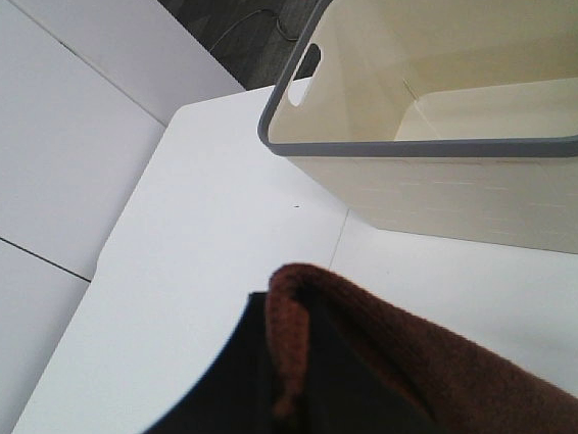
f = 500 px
**Find which of the spot at pixel (293, 3) and the spot at pixel (526, 31) lies farther from the camera.**
the spot at pixel (293, 3)

**Please determine how far apart the spot at pixel (526, 31) and the spot at pixel (112, 256) are. No need to be exact.**
approx. 85 centimeters

**Depth comparison between the spot at pixel (29, 45) and the spot at pixel (203, 2): which is farther?**
the spot at pixel (203, 2)

